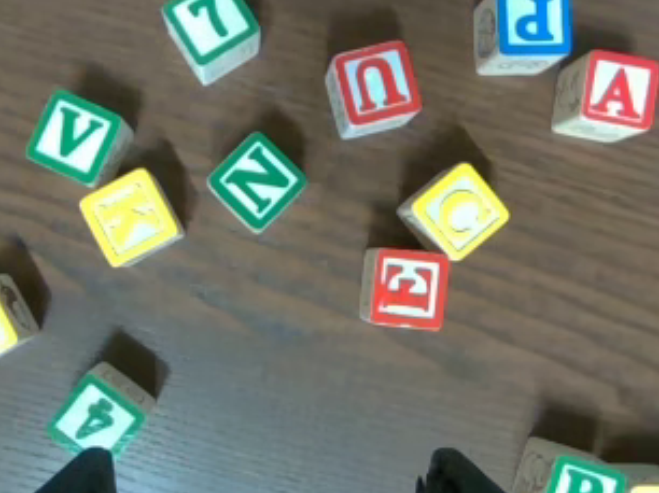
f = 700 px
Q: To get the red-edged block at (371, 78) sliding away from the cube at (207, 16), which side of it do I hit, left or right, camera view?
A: left
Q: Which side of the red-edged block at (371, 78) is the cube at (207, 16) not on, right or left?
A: right
